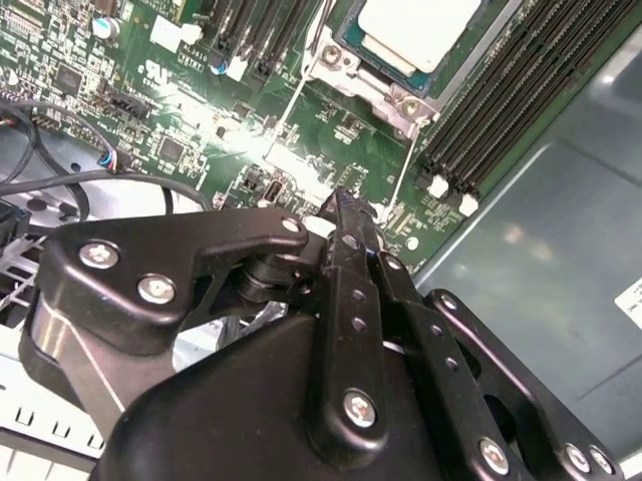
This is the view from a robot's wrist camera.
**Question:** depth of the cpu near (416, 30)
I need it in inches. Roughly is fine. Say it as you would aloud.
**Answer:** seven inches

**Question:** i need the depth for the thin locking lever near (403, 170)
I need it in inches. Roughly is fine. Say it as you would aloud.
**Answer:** eight inches

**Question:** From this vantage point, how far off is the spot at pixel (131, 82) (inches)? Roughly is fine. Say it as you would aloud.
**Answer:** eight inches

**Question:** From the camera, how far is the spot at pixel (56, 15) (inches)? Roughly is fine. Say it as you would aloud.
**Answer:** seven inches

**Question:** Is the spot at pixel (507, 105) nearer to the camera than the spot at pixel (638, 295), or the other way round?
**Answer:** the spot at pixel (638, 295)

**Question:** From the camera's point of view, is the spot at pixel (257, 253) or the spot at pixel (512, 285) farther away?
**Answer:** the spot at pixel (512, 285)

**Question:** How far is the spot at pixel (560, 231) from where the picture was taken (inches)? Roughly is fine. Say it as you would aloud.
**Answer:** seven inches

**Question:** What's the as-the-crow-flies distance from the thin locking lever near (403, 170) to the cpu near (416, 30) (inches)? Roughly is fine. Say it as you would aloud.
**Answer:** three inches

